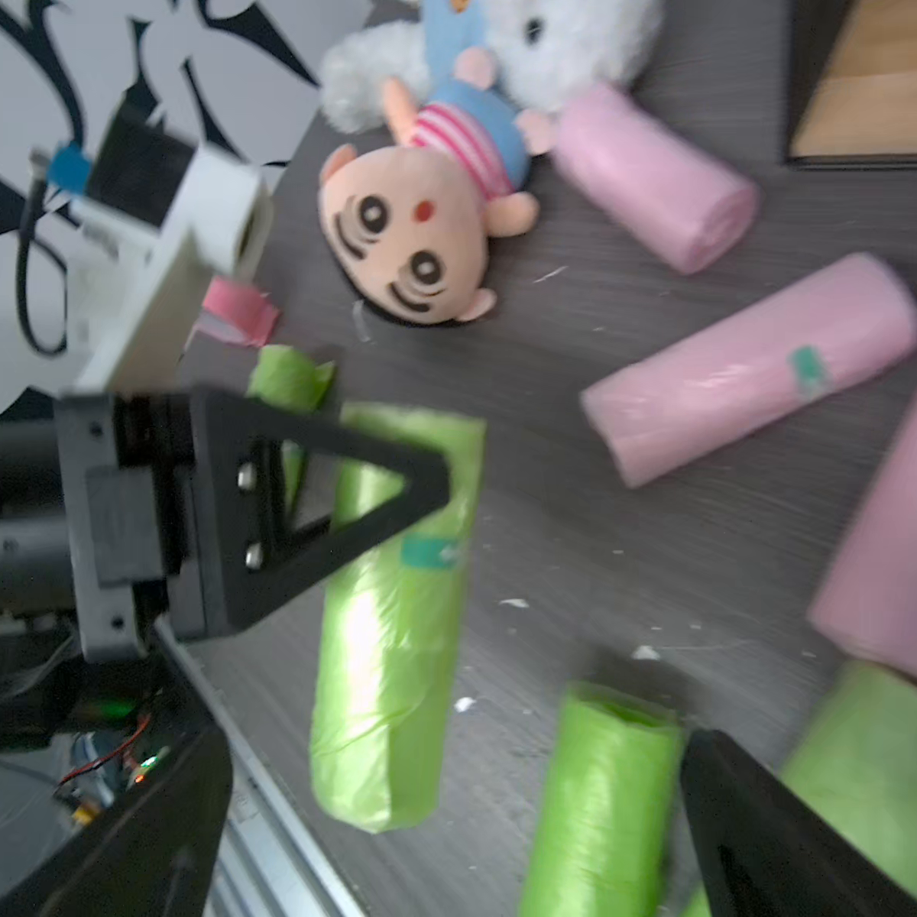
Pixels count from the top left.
**Question:** If y grows downward from the top of the photo, does the lime green plastic trash-bag roll at (397,594) have a bigger y than the plush doll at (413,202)?
**Answer:** yes

**Question:** With two side-by-side cameras at this spot, which would have the bigger pixel offset between views: the lime green plastic trash-bag roll at (397,594) or the plush doll?
**Answer:** the lime green plastic trash-bag roll

**Question:** Which of the lime green plastic trash-bag roll at (397,594) or the plush doll has the larger y coordinate if y increases upward in the image?
**Answer:** the plush doll

**Question:** Turn this picture upside down. Is the plush doll then on the left or right of the pink roll at (825,332)?
**Answer:** right

**Question:** If I tell someone standing where the camera is to look right of the plush doll to find the pink roll at (825,332), is that correct advice?
**Answer:** yes

